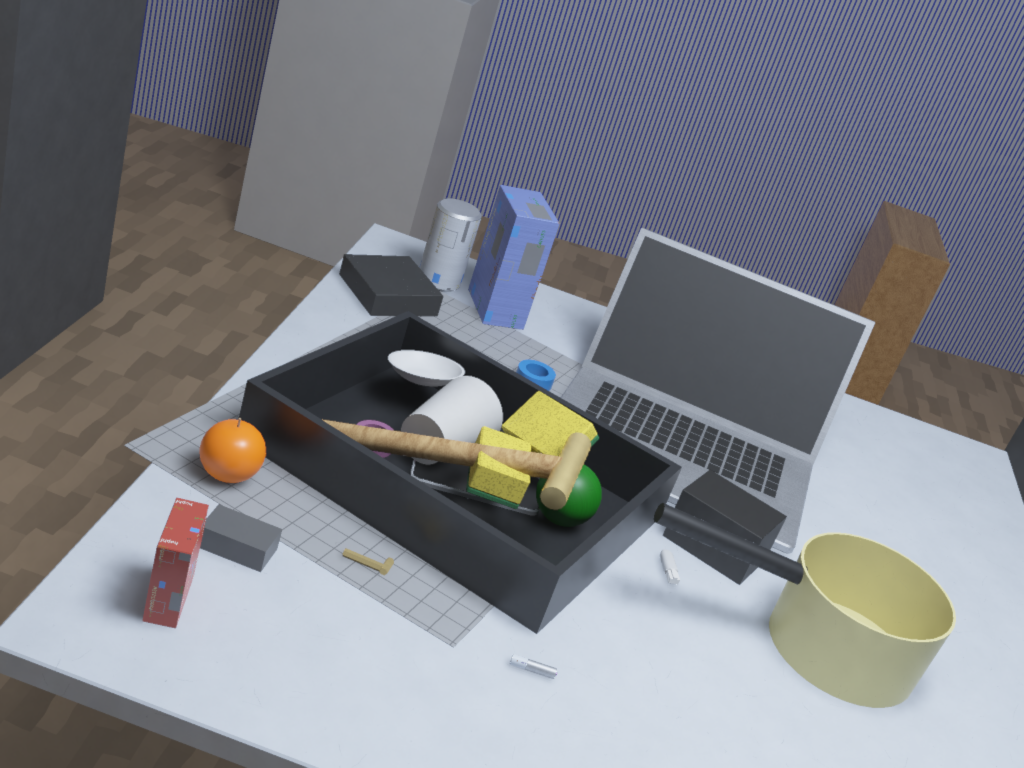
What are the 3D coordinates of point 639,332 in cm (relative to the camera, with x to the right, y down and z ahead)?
(17.5, -7.1, 169.5)

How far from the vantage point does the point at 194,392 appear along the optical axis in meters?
3.033

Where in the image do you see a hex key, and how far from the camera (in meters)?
[369,561], 1.219 meters

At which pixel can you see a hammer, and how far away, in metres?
[468,453], 1.291 metres

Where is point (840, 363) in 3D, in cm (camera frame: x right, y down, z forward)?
(44.1, -2.8, 165.6)

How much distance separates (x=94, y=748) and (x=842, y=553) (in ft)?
4.368

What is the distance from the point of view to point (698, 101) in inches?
170.05

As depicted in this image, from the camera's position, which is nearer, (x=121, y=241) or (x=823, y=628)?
(x=823, y=628)

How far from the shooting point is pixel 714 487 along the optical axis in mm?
1415

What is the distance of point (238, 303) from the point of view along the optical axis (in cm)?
347.4

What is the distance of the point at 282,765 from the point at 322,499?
352 mm

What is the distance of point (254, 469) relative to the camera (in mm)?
1257

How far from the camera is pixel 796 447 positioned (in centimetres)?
165.8

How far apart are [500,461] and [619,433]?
0.213m

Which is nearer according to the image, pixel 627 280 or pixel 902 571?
pixel 902 571

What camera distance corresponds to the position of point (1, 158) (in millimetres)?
2509

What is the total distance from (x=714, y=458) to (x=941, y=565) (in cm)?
31.1

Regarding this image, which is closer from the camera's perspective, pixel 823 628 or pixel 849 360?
pixel 823 628

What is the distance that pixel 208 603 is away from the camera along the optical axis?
43.95 inches
